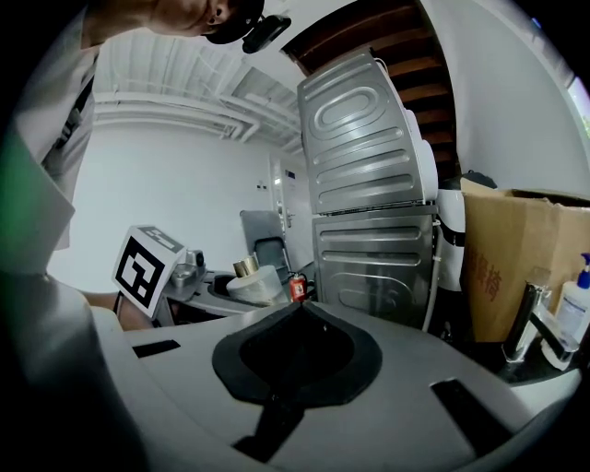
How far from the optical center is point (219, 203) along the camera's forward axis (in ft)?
5.268

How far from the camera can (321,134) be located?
0.566 meters

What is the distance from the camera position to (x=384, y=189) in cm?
44.0

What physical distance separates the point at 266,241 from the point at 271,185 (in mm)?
980

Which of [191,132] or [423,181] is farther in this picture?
[191,132]

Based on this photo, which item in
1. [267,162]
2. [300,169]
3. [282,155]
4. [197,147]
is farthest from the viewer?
[300,169]

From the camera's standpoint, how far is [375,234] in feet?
1.586

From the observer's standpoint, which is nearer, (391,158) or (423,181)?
(423,181)

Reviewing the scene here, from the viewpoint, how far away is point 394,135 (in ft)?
1.234

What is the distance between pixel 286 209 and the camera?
2.342 m

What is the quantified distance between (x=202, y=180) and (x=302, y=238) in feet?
6.212

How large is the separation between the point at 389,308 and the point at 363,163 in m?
0.584

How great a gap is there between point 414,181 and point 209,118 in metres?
2.099

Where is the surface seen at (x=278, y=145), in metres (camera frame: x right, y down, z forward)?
(-0.390, -1.698, 2.348)

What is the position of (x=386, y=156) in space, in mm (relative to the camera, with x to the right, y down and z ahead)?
(314, -283, 412)

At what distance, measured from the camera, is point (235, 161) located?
176.5 cm

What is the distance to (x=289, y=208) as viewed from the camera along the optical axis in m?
2.408
